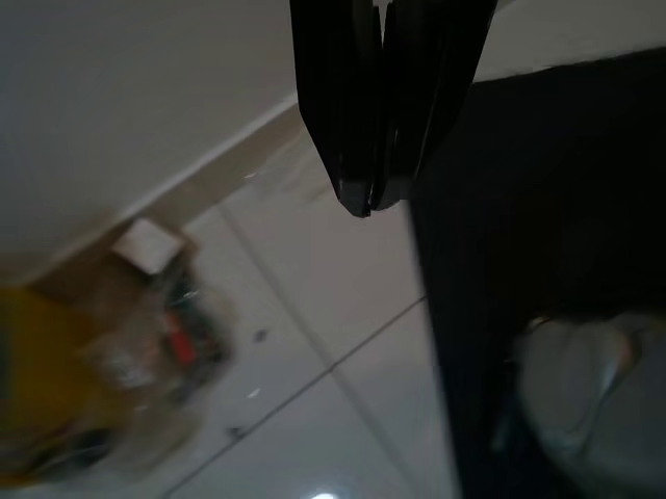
What is the depth value of point (266, 145), in cm? A rough figure will do. Leave out the unit.
=> 72
What is the depth value of point (363, 463), in cm? A rough figure will do. Leave out the unit.
=> 56
What is the depth value of point (394, 483), in cm? A rough figure will do. Leave out the unit.
=> 54
What is the depth value of point (386, 401), in cm? A rough figure will do. Leave out the unit.
=> 58
What is the depth value of point (366, 312), in cm? A rough figure will do. Leave out the unit.
=> 64
